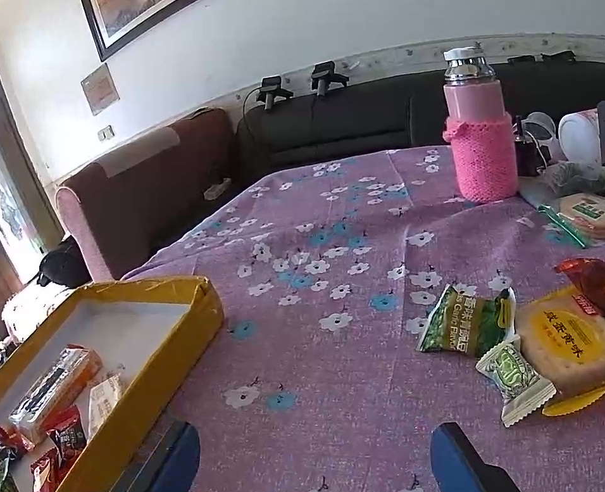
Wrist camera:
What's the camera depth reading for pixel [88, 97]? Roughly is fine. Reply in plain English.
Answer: Pixel [88, 97] lies at roughly 2.27 m from the camera.
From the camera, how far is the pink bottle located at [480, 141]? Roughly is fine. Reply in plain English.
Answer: The pink bottle located at [480, 141] is at a depth of 0.39 m.
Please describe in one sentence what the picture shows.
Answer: The picture shows an open gripper over a purple floral cloth bearing packaged snacks, a pink bottle and a yellow-edged box of further packets, with a dark sofa and a pale wall behind.
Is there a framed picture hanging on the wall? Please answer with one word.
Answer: Yes
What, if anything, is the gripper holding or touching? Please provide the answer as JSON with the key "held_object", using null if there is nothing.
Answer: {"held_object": null}
